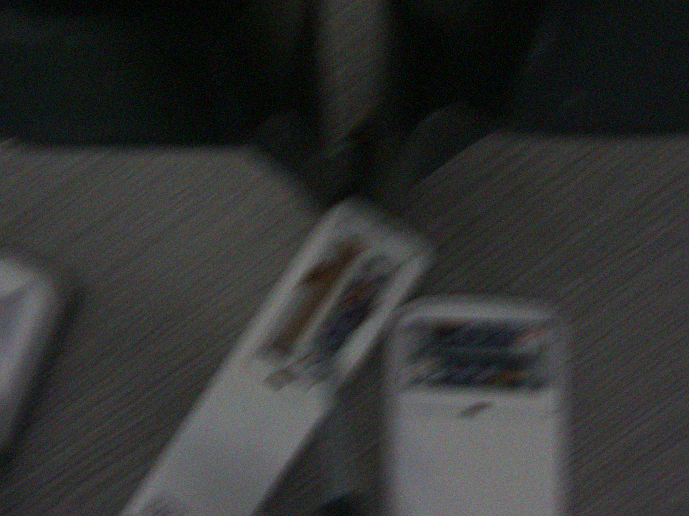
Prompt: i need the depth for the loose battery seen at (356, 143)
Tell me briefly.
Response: Its depth is about 153 millimetres.

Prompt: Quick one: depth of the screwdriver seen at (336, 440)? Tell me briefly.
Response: It's roughly 114 millimetres from the lens.

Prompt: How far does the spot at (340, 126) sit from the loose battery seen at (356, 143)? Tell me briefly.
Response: Straight line: 10 millimetres.

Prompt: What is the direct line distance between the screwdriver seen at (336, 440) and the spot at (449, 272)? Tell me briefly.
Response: roughly 69 millimetres

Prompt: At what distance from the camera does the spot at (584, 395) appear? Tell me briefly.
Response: 144 millimetres or so.

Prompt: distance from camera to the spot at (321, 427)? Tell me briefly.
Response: Around 152 millimetres.

